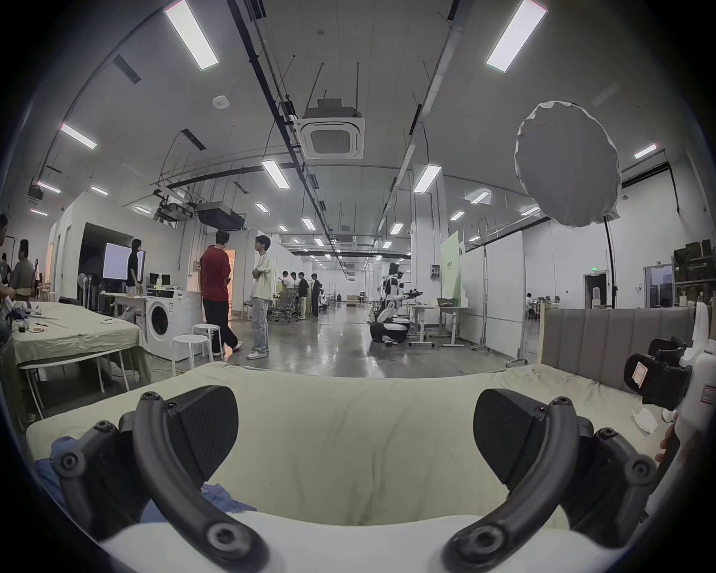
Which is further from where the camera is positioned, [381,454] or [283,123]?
[283,123]

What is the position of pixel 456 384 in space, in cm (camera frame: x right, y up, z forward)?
(46.5, -45.9, 86.3)

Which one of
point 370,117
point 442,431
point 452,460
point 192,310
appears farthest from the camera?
point 370,117

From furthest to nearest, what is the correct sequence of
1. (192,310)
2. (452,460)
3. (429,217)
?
(429,217), (192,310), (452,460)

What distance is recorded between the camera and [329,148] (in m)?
3.061

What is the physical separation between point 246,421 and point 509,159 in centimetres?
804.6

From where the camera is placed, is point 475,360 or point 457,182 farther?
point 457,182

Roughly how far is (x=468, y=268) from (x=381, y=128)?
4264 millimetres

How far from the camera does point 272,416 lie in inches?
21.90

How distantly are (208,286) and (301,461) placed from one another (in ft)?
8.705

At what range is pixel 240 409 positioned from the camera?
56.7 cm

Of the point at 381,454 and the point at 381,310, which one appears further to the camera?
the point at 381,310

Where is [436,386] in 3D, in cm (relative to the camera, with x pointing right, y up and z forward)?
(36.2, -45.5, 86.2)

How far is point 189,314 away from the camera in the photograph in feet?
6.671

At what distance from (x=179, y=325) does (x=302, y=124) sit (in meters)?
3.133

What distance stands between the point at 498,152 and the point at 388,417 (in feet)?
24.130

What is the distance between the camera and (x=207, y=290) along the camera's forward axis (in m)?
2.280

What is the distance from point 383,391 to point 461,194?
859.8 centimetres

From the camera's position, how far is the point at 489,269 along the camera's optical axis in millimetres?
3091

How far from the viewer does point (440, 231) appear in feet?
20.636

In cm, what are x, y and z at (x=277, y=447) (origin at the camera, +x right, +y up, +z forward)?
(-20.5, -40.5, 41.3)

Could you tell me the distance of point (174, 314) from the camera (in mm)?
1774

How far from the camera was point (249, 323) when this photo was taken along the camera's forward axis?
552.3cm
